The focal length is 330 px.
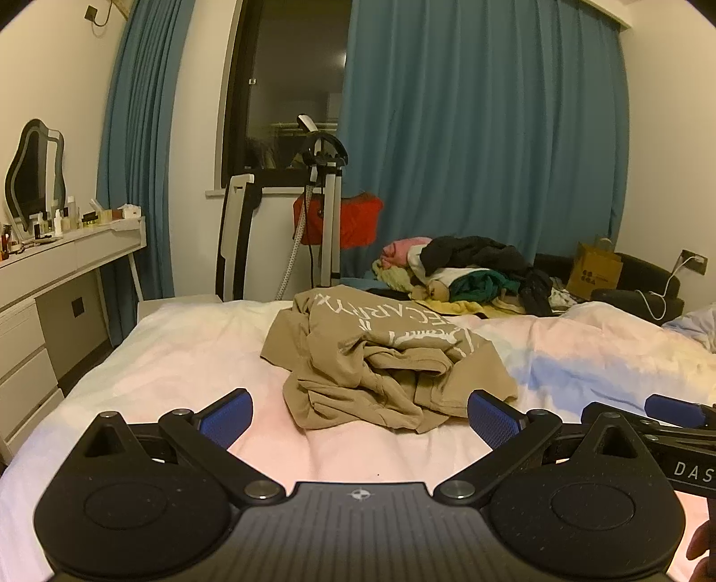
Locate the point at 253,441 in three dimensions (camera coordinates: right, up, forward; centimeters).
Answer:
(-13.0, -15.5, 35.8)

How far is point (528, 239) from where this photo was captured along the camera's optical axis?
1638mm

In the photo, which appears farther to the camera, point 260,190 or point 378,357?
point 260,190

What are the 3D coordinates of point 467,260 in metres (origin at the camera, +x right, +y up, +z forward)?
(0.404, 0.190, 1.259)

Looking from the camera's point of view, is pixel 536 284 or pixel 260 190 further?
pixel 260 190

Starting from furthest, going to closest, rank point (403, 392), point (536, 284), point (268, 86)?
point (268, 86) > point (536, 284) > point (403, 392)

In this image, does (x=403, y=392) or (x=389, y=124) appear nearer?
(x=403, y=392)

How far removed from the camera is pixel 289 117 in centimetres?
156.9

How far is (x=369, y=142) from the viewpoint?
4.762 feet

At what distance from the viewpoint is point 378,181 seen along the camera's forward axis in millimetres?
1506

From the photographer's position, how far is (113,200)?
1.406m

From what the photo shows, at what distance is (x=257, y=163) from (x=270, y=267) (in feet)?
1.944

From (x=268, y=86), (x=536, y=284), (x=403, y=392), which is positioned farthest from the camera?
(x=268, y=86)

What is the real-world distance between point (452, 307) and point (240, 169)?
4.389 ft

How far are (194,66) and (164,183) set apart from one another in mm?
699

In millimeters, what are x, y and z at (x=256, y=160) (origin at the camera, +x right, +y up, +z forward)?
(-593, 820, 1642)

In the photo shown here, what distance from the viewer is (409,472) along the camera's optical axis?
1.072 ft

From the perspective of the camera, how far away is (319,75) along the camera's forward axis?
1478mm

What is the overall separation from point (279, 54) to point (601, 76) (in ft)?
6.262

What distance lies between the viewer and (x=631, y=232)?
1.519 m

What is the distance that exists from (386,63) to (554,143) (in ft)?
3.257

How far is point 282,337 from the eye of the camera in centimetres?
52.4

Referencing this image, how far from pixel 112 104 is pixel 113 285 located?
3.494 ft
